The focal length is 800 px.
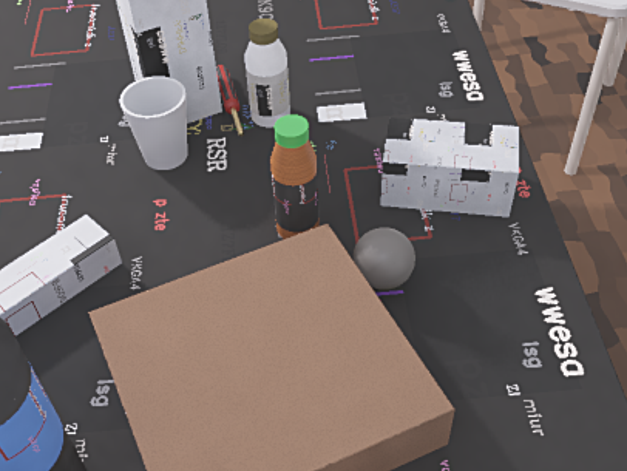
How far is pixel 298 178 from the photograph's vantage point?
0.731m

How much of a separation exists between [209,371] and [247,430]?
62mm

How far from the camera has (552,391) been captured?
0.672 meters

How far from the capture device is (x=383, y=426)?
1.938 feet

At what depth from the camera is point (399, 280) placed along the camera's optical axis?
72.1 cm

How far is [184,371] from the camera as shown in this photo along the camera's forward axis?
2.061 feet

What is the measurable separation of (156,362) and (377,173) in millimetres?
338

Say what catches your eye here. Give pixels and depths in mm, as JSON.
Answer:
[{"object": "bottle", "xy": [294, 178], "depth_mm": 730}]

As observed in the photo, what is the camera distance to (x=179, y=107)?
81.9 cm

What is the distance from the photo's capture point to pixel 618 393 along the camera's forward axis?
669 mm

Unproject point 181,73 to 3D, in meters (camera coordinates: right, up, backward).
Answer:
(-0.143, 0.176, -0.874)

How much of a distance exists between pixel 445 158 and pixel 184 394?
0.342 meters

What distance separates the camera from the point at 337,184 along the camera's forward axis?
33.36 inches

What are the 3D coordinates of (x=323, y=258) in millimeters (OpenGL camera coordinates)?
(9, -20, -704)
